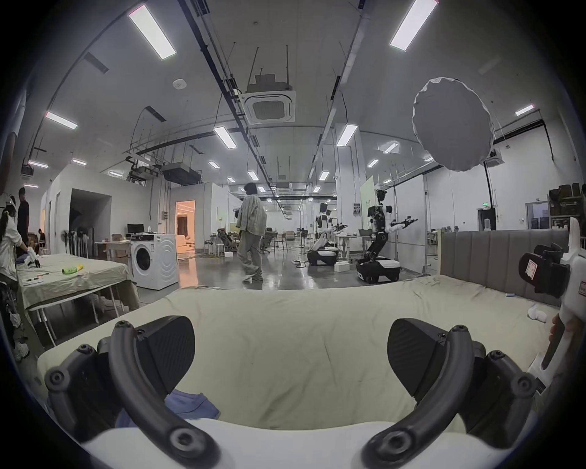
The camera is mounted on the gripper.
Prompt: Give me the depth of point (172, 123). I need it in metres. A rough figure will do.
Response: Somewhere near 4.74 metres.

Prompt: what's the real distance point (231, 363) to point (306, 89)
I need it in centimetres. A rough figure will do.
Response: It's about 621 centimetres.

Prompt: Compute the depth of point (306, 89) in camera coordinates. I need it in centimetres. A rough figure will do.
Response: Point (306, 89) sits about 414 centimetres away.

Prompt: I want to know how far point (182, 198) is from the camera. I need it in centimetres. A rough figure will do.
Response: Maybe 673 centimetres.

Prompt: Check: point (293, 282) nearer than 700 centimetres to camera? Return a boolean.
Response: True

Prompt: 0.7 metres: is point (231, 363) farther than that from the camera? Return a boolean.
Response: False

